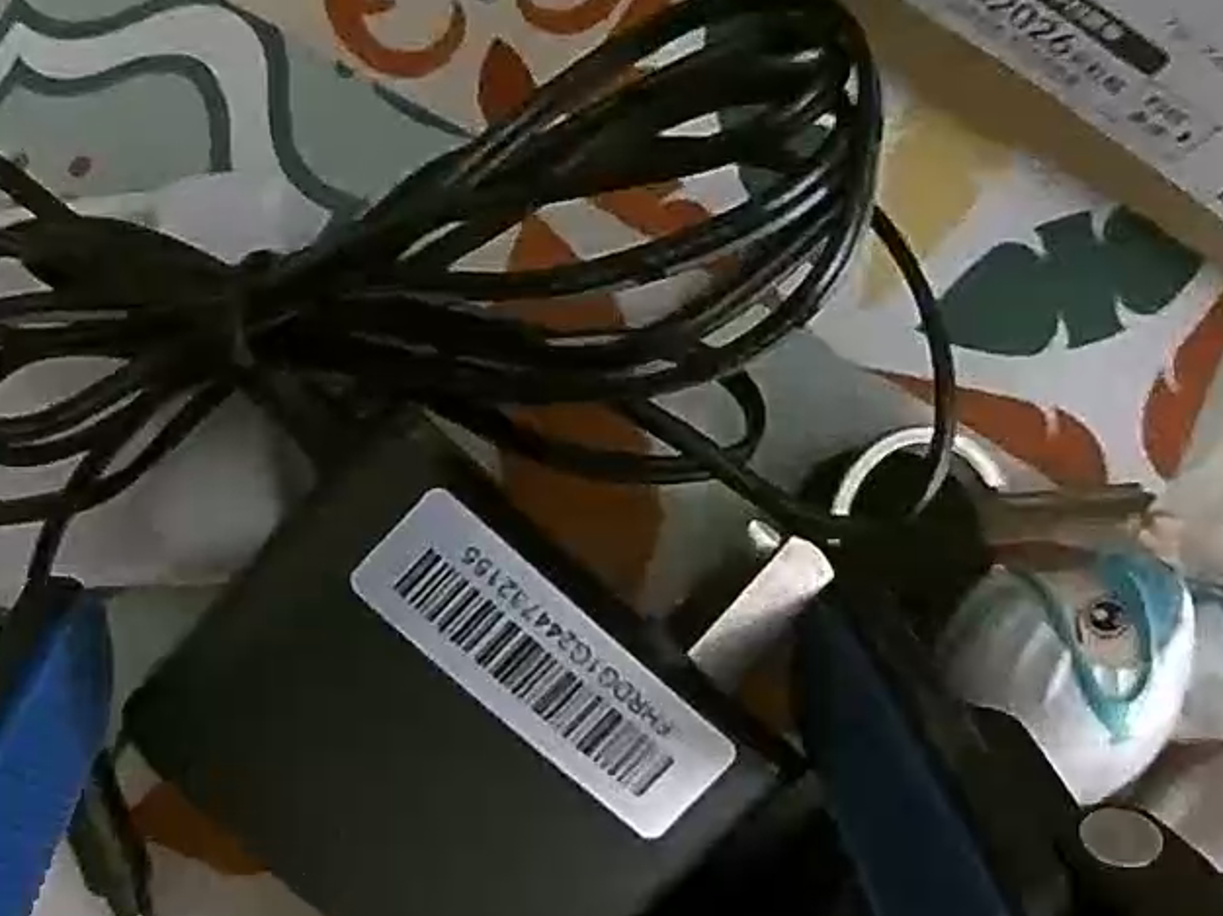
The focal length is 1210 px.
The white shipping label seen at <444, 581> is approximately 0.5 inches in width.
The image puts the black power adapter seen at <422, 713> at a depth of 3.9 inches.
